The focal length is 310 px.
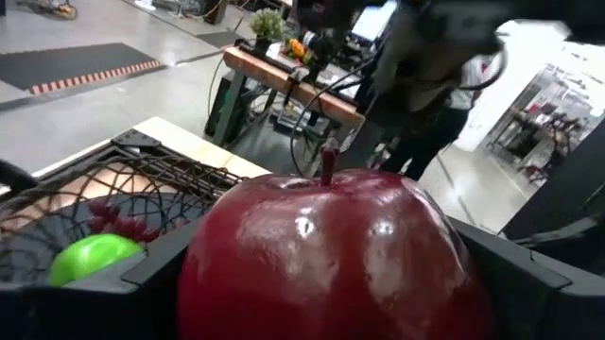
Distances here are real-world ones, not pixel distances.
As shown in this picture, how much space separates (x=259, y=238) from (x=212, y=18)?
585.9 cm

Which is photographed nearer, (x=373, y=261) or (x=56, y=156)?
(x=373, y=261)

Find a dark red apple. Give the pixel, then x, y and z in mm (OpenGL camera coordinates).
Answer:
(331, 255), at (5, -16, -60)

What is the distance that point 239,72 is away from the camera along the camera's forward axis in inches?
56.65

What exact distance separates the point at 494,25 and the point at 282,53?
167.0 centimetres

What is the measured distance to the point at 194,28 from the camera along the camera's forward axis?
14.816 ft

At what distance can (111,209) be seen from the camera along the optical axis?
0.358 metres

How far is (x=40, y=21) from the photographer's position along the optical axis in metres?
2.746

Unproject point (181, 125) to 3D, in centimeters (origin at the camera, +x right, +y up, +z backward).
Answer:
(-94.2, 36.4, -234.8)

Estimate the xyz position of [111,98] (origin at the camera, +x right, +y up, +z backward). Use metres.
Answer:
(-1.421, 0.542, -2.228)

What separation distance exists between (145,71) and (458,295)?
326.7 centimetres

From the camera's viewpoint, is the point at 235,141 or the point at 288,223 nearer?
the point at 288,223

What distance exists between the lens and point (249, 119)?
235.4 cm

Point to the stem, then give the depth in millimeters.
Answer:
(328, 161), 83 millimeters

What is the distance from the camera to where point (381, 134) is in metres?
0.450

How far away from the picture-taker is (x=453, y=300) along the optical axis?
2.47 inches

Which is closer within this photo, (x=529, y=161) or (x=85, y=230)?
(x=85, y=230)

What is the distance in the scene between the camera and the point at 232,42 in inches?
187.93

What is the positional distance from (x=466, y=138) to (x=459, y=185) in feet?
5.278
